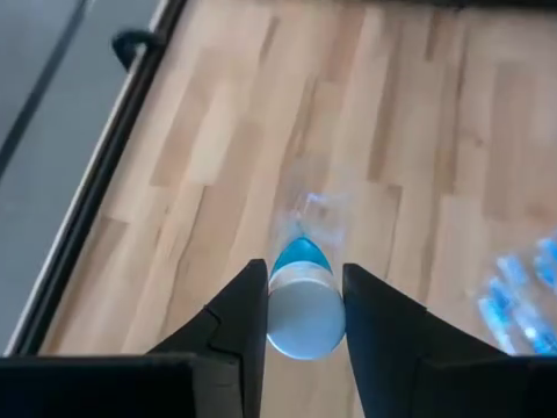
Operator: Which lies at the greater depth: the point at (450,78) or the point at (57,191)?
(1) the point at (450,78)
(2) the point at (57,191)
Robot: 2
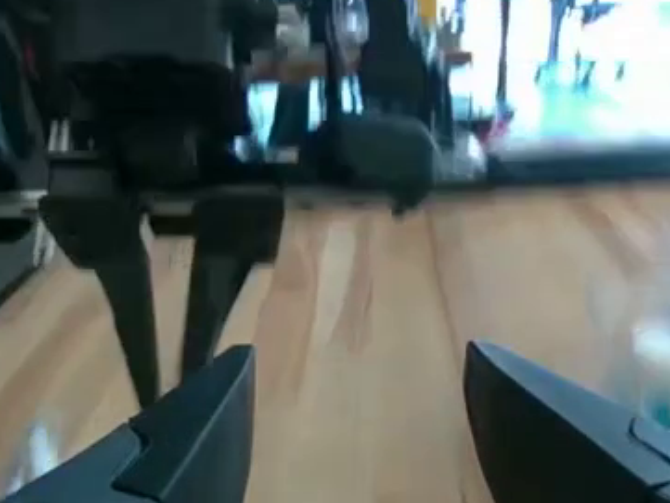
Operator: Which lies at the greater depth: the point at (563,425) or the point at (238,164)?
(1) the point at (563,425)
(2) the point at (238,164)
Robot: 2
